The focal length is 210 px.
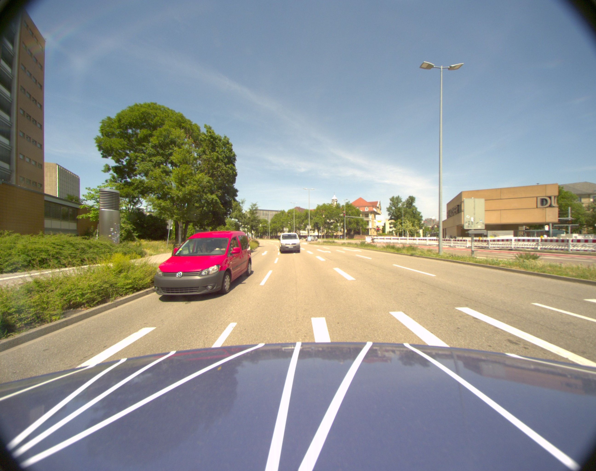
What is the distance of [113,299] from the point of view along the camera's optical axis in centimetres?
525

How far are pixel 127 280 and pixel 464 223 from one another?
566 inches

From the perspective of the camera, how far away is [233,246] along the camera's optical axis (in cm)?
794

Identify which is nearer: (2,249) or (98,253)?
(2,249)

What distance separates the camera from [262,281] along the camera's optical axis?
7.96 m

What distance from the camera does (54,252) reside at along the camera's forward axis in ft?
31.3

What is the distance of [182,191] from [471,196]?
3519cm

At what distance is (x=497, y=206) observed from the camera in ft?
90.7

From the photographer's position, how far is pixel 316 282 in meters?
7.66

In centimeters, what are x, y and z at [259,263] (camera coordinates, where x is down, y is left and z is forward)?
(166, 256, 1354)

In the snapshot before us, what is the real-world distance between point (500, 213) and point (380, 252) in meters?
21.6

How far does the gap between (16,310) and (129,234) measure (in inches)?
1245

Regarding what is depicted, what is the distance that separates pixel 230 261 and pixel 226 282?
71cm

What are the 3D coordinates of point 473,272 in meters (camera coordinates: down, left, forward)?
(1.40, -7.02, 8.43)

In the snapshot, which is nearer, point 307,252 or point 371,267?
point 371,267

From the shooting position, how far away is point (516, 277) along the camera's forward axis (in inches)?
288

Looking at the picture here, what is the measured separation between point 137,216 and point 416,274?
3845cm

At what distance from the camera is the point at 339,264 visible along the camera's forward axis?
39.7 ft

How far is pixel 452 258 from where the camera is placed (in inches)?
451

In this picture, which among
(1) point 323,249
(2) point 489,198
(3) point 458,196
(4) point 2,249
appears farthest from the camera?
(3) point 458,196

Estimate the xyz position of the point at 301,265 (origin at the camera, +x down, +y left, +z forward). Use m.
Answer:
(1.59, -0.15, 12.22)

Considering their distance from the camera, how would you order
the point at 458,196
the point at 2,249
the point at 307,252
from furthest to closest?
the point at 458,196
the point at 307,252
the point at 2,249

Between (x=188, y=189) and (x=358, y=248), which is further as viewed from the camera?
(x=358, y=248)
